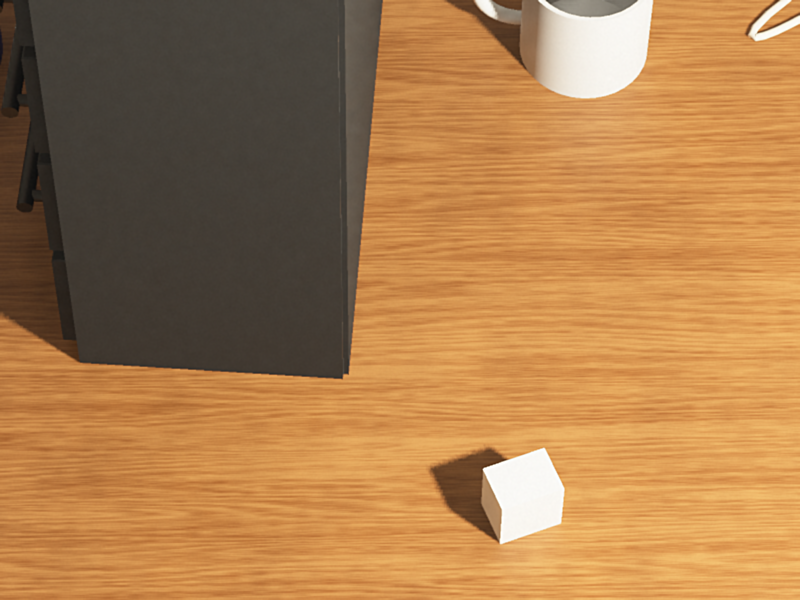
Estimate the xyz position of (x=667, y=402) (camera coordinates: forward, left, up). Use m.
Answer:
(2.043, -0.171, -0.065)

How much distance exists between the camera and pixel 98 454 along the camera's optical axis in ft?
6.624

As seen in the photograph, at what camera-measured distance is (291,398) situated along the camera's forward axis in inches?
80.43

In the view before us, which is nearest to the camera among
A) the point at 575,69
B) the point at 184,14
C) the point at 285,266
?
the point at 184,14

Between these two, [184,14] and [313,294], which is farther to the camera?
[313,294]

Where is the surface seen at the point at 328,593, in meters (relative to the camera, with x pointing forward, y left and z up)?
(1.965, 0.044, -0.180)

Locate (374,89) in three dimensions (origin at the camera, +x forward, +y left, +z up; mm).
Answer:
(2173, 17, 143)

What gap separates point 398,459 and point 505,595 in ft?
0.383

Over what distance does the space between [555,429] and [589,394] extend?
1.36 inches

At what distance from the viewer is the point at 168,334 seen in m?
2.021

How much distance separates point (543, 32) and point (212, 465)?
37.5 cm

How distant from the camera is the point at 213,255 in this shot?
1.943 meters

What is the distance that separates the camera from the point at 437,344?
2.066m

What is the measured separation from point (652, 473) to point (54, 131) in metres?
0.445

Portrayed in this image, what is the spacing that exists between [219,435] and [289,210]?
0.196 m

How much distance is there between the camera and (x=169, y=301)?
1989mm

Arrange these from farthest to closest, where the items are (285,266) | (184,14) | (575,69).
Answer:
(575,69), (285,266), (184,14)

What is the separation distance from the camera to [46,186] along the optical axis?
6.278 ft

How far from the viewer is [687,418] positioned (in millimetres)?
2037

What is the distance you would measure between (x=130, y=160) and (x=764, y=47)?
21.08 inches

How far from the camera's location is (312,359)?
6.672ft

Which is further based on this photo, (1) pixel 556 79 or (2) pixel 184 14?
(1) pixel 556 79
